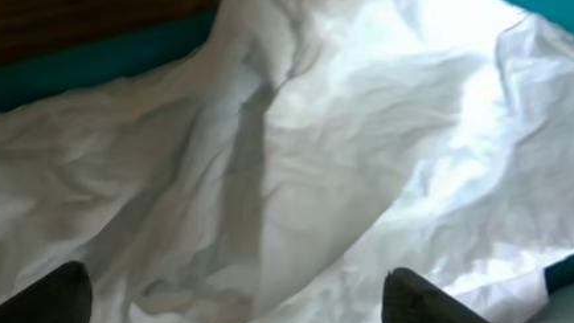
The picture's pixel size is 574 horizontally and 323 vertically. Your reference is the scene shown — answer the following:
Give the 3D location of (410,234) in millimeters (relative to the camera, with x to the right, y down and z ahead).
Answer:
(32, 19, 118)

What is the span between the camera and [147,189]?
0.108 metres

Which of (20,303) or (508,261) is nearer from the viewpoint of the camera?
(20,303)

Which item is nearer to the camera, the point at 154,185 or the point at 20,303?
the point at 20,303

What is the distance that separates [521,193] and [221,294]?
3.16 inches

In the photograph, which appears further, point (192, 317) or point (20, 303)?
point (192, 317)

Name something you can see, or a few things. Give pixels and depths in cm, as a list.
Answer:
- napkin (345, 144): 10.9 cm

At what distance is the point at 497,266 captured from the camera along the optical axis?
0.113 m

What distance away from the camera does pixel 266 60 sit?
0.318 feet

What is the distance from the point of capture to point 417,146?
0.357ft

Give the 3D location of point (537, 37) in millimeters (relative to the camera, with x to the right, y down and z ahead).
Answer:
(64, -32, 115)

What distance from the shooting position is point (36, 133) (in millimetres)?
101

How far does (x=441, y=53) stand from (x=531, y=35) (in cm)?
2.5

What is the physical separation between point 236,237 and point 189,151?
2.5cm

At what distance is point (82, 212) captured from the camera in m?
0.105

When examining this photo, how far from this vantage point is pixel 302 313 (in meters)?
0.117

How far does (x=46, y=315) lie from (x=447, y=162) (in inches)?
3.73

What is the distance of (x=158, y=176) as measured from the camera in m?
0.107
